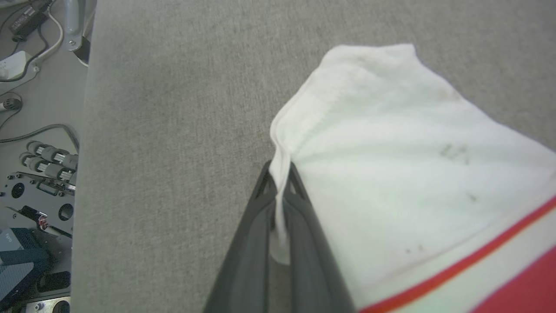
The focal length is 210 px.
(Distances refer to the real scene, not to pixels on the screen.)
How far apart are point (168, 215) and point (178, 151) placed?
33 millimetres

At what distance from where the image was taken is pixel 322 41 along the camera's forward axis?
0.398 ft

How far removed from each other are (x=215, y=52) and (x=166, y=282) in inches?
4.95

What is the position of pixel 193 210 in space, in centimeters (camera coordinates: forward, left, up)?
(10.2, 4.1, -2.7)

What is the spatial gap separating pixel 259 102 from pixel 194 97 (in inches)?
1.54

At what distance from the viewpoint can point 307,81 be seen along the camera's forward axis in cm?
11.3

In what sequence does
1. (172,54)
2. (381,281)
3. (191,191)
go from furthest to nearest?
(172,54), (191,191), (381,281)

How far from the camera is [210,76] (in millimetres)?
123

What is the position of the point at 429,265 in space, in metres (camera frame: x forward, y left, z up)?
(0.083, -0.061, -0.045)

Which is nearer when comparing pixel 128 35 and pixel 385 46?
pixel 385 46

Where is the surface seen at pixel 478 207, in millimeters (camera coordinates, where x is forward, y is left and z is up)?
(87, -86, -23)

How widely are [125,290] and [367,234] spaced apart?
4.56 inches

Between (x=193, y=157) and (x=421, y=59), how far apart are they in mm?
134

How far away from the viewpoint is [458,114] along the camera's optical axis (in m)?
0.099

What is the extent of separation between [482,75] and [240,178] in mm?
140

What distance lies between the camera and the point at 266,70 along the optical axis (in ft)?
0.391

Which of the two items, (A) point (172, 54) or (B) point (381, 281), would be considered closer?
(B) point (381, 281)

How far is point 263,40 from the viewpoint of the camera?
0.412 ft

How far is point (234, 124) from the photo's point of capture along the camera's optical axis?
4.40 inches

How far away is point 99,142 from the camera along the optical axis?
0.410 ft

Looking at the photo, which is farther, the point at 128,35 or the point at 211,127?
the point at 128,35

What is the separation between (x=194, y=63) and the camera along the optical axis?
128 millimetres

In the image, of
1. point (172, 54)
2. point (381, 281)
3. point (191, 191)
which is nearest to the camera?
point (381, 281)
